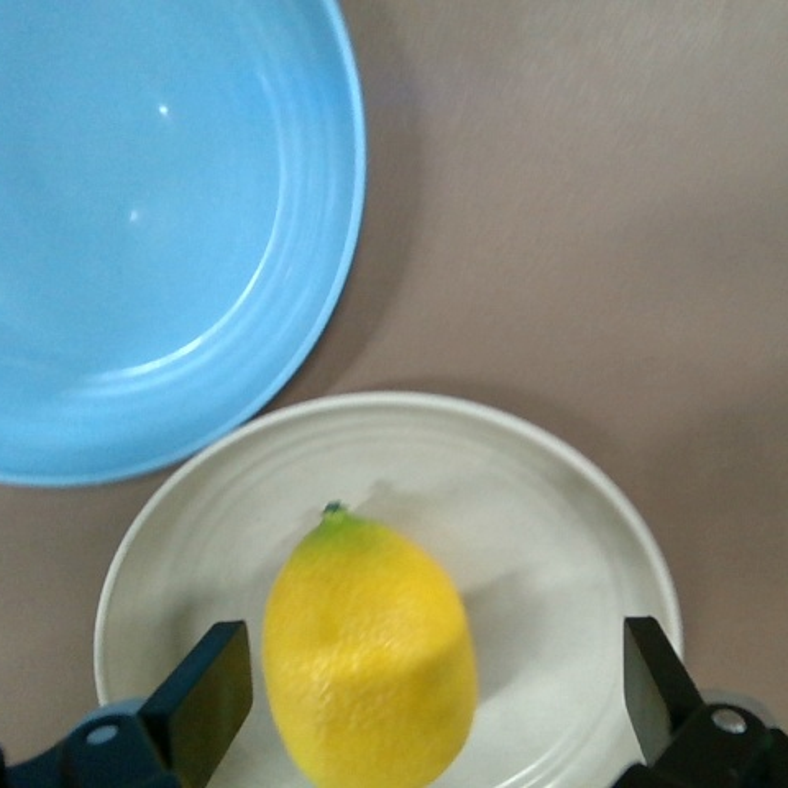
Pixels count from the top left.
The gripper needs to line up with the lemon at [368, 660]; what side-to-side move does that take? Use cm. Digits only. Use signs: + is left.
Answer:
2.0
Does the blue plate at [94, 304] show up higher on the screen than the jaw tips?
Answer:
yes
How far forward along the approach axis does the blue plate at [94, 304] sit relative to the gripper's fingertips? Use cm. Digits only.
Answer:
5.4
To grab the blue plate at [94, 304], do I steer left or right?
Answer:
left
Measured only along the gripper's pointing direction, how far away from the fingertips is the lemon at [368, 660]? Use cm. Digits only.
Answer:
0.9
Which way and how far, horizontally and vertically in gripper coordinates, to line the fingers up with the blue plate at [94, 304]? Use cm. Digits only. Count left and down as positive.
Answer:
[11.5, -8.4]
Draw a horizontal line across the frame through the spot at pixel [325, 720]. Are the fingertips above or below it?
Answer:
above
